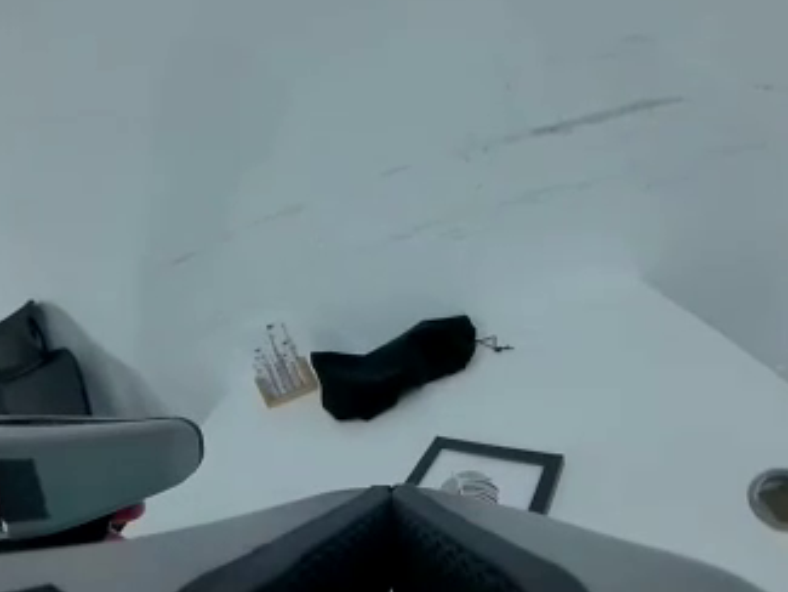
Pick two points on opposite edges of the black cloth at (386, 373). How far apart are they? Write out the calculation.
Real size: about 25.5 cm
Edges: (324, 391), (473, 348)
Size in pixels = sqrt((473 - 324)^2 + (391 - 348)^2) = 155 px
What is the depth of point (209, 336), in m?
0.762
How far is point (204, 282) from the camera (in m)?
0.717
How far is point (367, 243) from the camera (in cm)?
65.6
